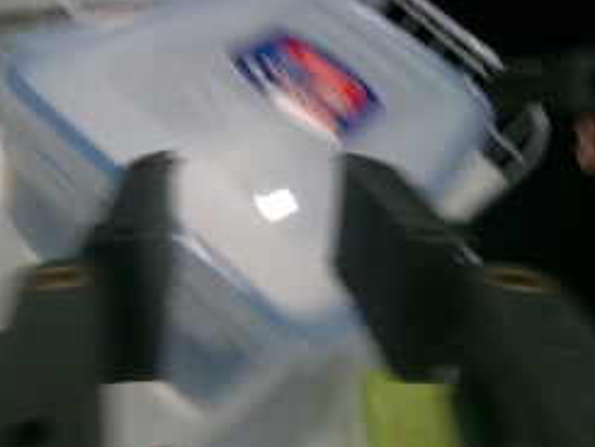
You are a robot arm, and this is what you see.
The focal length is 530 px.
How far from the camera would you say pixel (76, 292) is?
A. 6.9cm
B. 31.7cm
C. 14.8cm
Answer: A. 6.9cm
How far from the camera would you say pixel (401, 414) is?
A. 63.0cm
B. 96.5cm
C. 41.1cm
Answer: C. 41.1cm
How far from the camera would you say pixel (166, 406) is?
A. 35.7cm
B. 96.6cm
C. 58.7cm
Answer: A. 35.7cm
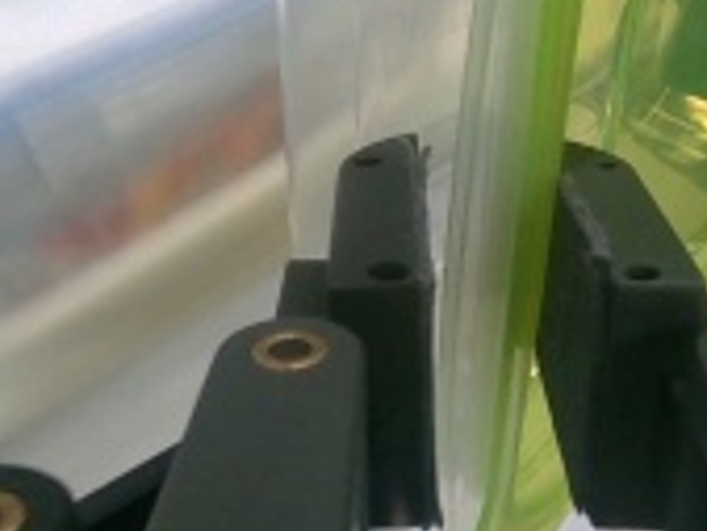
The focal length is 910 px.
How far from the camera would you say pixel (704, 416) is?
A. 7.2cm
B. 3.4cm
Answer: A. 7.2cm
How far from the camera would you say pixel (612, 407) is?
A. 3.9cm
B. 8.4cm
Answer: B. 8.4cm
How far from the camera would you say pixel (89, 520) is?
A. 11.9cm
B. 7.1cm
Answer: B. 7.1cm
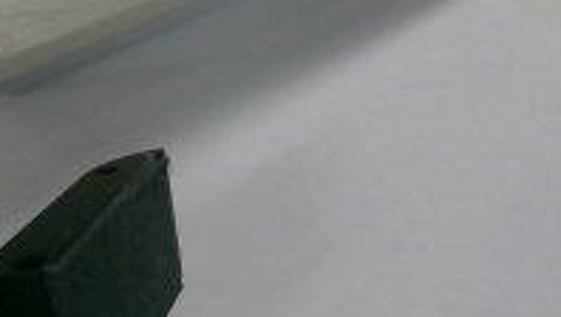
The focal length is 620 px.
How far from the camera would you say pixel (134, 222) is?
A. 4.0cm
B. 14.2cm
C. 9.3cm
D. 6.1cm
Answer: C. 9.3cm
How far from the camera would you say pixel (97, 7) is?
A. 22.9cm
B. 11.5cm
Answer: A. 22.9cm
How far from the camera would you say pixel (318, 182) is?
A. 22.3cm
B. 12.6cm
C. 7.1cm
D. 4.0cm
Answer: A. 22.3cm
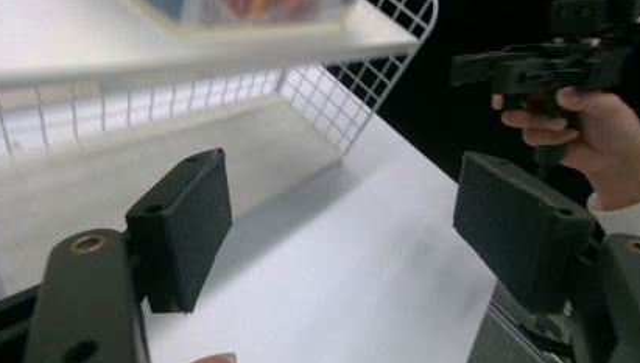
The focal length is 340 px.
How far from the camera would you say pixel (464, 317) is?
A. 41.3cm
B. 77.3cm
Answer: A. 41.3cm
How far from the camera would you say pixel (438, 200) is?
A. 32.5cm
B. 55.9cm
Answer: B. 55.9cm
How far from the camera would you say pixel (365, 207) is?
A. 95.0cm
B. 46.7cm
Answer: B. 46.7cm
